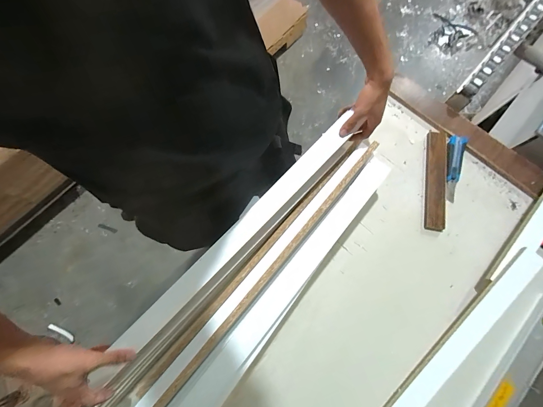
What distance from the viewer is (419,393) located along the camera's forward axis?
0.529 m

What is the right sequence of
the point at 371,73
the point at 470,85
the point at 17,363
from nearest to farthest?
1. the point at 17,363
2. the point at 371,73
3. the point at 470,85

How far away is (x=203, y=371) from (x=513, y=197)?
83.5 cm

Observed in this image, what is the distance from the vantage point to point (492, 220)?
25.41 inches

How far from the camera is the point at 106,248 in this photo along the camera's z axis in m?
1.427

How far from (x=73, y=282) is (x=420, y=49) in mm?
2531

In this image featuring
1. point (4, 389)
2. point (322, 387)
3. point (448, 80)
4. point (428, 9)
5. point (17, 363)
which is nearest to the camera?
point (17, 363)

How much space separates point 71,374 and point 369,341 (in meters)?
0.543

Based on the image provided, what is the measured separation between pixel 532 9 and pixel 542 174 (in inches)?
19.64

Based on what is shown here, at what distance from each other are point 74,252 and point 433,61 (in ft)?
8.129

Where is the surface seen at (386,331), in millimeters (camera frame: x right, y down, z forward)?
(250, 279, 572)

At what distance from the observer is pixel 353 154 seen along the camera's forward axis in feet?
2.118

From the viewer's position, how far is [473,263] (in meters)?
0.611

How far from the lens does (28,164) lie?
3.412 feet

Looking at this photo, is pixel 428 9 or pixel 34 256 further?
pixel 428 9

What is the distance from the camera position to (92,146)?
1.116 feet

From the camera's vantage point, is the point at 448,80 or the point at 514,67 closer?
the point at 514,67

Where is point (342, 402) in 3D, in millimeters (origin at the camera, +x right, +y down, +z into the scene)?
(149, 422, 558)

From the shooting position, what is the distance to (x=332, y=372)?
0.578 m

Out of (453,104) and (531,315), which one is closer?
(531,315)

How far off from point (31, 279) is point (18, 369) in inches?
48.80

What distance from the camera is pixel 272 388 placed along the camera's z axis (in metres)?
0.571

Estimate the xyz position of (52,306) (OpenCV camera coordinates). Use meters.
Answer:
(-1.043, 0.489, 1.255)
